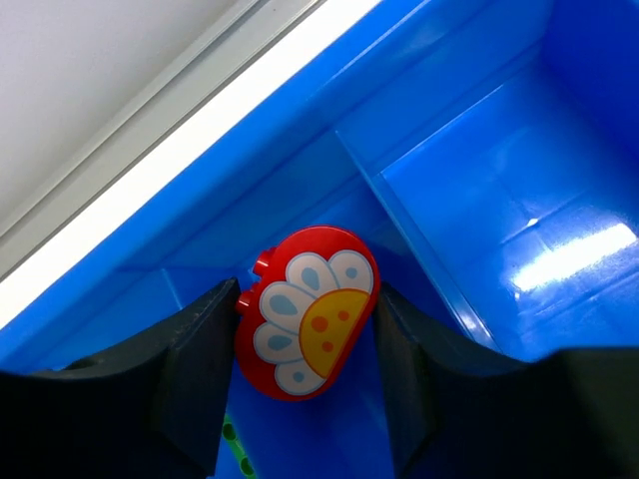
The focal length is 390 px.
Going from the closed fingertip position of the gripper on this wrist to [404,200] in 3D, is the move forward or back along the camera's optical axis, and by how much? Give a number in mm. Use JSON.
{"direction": "forward", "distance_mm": 21}

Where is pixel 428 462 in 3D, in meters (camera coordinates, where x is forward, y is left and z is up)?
(0.082, -0.022, -0.047)

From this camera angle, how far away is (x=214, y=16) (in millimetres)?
239

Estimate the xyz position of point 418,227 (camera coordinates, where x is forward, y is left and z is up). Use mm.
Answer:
(166, -41, 5)

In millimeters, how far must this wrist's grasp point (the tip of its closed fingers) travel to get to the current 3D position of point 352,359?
46

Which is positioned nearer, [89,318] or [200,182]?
[200,182]

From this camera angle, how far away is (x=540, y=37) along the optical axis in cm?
14.2

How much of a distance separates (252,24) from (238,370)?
0.195 meters

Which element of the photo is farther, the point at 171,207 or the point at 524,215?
the point at 524,215

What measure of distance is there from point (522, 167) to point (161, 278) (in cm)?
14.9

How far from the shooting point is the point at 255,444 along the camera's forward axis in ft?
0.424

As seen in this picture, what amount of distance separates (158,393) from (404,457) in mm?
65

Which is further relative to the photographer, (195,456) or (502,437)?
(195,456)

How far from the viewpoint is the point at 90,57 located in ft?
0.741

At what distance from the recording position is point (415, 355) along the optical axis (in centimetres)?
8.7

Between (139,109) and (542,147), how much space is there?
0.236 m

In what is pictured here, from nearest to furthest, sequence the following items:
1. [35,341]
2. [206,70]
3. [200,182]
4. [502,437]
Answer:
[502,437]
[200,182]
[35,341]
[206,70]

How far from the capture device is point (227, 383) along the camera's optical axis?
13.6 centimetres

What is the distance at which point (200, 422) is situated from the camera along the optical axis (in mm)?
104

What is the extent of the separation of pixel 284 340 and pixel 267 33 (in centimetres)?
17.9

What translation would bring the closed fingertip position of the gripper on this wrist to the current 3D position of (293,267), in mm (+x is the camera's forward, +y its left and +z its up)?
(-21, 3, 9)

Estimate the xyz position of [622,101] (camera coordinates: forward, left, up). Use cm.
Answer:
(13.2, -10.2, 4.7)

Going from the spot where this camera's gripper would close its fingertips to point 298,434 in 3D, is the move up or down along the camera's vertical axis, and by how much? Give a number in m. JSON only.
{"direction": "down", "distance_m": 0.057}

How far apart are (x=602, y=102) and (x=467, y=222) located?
62 millimetres

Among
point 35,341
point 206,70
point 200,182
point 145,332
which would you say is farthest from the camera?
point 206,70

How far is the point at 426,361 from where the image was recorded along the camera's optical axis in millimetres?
80

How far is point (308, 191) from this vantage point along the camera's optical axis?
15.4 cm
